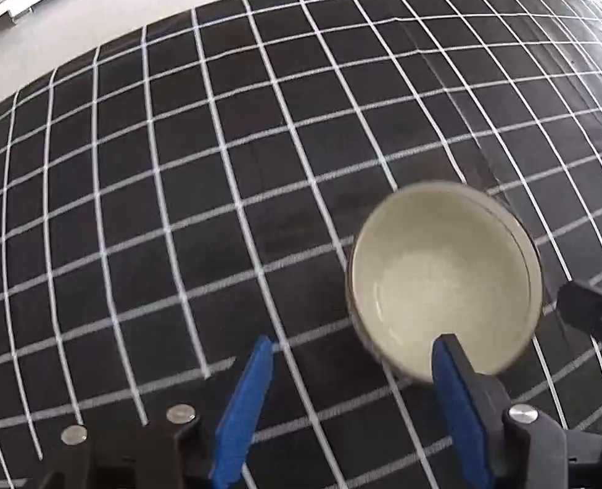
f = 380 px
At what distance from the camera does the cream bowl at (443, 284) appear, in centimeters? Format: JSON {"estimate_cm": 19.8}
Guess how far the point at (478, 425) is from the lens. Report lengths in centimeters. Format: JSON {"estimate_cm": 7.2}
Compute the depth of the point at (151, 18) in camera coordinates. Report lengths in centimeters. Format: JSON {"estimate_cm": 89.5}
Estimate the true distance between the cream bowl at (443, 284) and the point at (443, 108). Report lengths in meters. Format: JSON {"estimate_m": 0.147}
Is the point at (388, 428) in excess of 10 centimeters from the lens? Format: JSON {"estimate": true}
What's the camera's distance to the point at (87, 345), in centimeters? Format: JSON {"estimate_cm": 21.4}
